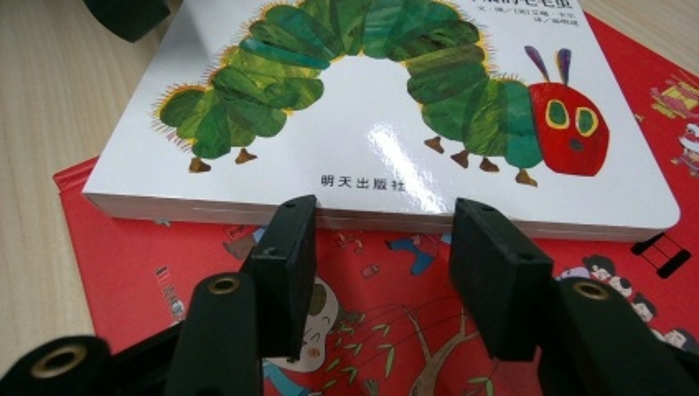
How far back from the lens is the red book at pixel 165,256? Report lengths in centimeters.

11.0

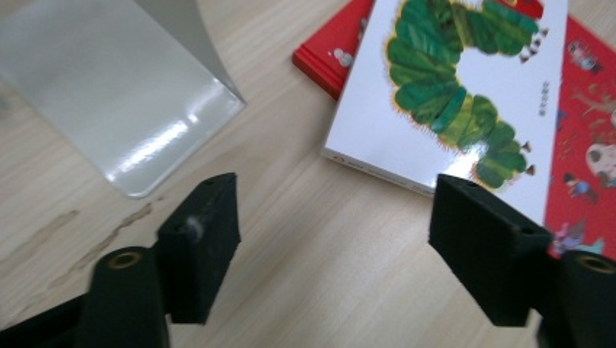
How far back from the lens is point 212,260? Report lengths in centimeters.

7.9

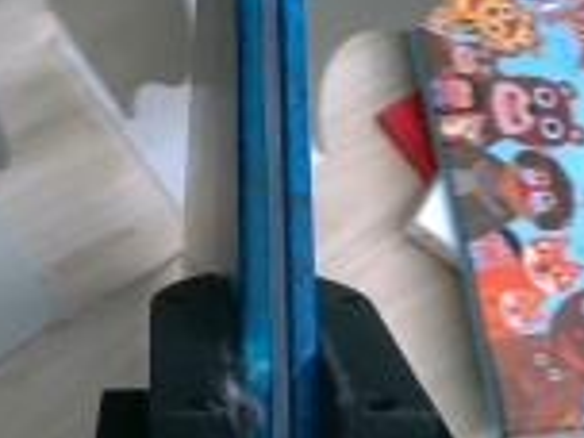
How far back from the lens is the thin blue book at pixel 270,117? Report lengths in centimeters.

9.7

